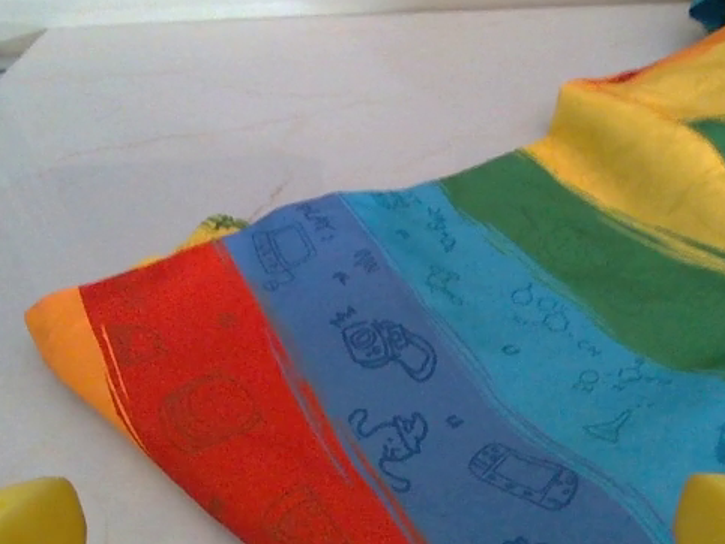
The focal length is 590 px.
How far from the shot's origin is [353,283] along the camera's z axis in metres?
0.220

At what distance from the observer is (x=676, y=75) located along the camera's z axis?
0.289 metres

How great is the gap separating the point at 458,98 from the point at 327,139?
0.284ft

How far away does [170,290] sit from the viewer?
0.216m

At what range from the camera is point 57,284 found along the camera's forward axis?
0.248 metres

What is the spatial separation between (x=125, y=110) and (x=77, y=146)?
0.141 feet

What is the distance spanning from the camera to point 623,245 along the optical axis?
0.241m

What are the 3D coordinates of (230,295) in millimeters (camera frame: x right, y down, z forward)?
(-48, 8, 215)

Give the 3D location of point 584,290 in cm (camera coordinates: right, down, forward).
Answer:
(8.5, 0.7, 22.5)

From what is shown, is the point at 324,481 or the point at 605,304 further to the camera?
the point at 605,304

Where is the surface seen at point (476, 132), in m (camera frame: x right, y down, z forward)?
(0.062, -0.076, 0.323)

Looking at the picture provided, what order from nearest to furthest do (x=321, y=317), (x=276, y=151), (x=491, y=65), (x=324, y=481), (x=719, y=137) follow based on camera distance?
(x=324, y=481) → (x=321, y=317) → (x=719, y=137) → (x=276, y=151) → (x=491, y=65)

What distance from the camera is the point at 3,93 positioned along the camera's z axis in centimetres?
38.6

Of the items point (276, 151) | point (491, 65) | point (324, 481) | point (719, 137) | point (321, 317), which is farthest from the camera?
point (491, 65)

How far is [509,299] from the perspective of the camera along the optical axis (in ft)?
0.732

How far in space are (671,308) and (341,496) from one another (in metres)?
0.137

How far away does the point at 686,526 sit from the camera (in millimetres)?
89

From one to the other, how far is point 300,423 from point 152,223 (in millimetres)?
143

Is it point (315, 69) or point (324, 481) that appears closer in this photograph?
point (324, 481)

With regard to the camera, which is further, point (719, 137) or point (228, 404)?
point (719, 137)

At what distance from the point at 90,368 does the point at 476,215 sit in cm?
16.7

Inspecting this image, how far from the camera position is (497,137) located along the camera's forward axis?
318mm

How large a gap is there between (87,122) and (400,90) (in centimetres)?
18.7
